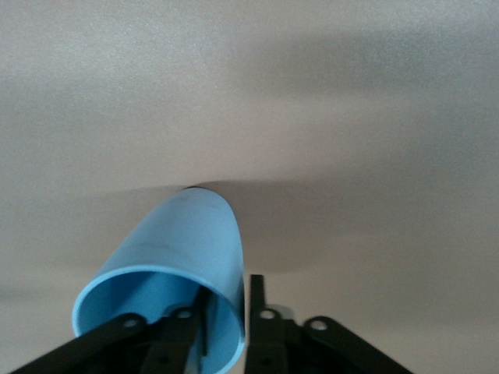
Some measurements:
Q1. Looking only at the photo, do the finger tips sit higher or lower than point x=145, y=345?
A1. higher

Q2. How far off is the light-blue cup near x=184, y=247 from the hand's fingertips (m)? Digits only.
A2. 0.053

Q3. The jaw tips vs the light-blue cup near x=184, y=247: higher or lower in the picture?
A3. lower

